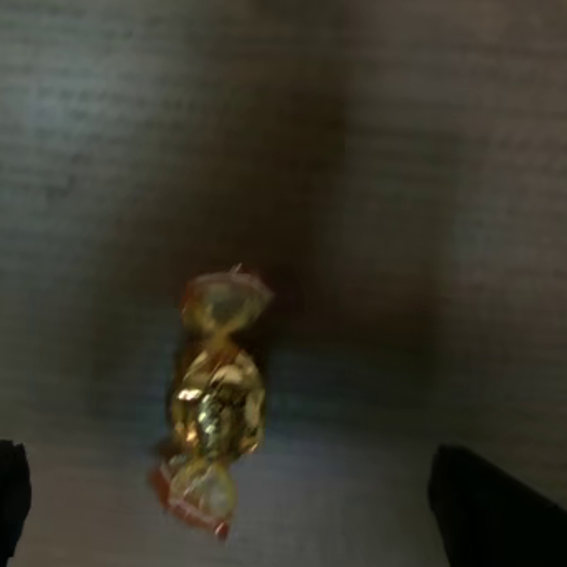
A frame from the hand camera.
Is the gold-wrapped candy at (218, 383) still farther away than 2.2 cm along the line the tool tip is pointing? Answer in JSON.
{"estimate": false}

